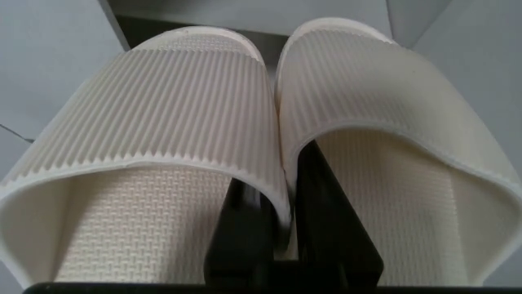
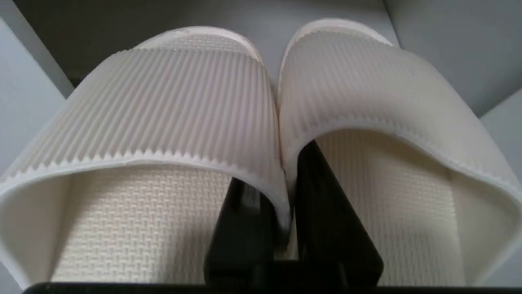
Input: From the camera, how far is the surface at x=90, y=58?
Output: Seen from the camera, the surface at x=90, y=58 lies at a depth of 11.0in.
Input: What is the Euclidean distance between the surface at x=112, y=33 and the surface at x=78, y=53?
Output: A string stretched from the surface at x=112, y=33 to the surface at x=78, y=53 would measure 1.6in.
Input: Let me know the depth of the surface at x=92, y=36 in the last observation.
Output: As far as I can tell, the surface at x=92, y=36 in the last observation is 11.3in from the camera.
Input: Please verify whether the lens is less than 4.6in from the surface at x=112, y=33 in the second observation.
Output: no
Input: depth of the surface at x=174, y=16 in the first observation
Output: The estimated depth of the surface at x=174, y=16 in the first observation from the camera is 11.4in.
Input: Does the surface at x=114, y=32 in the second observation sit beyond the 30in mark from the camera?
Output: no
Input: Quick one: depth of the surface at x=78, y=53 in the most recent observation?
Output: The range from the camera to the surface at x=78, y=53 in the most recent observation is 11.0in.
